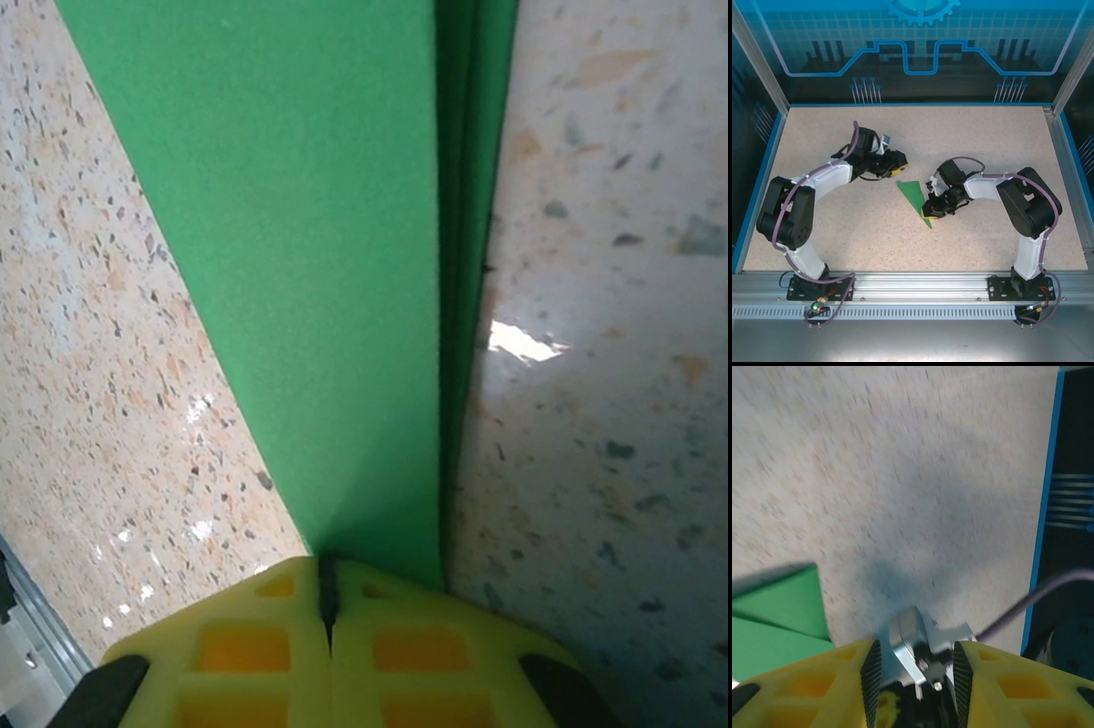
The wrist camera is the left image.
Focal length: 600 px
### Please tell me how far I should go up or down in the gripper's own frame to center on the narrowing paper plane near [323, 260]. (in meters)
0.053 m up

